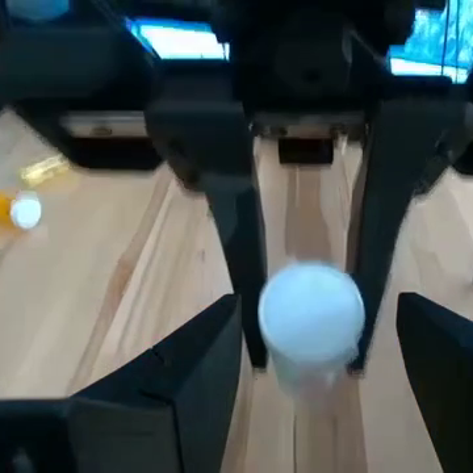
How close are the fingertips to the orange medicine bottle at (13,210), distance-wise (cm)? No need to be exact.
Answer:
34
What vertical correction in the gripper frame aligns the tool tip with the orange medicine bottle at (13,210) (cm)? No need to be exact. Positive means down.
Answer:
5
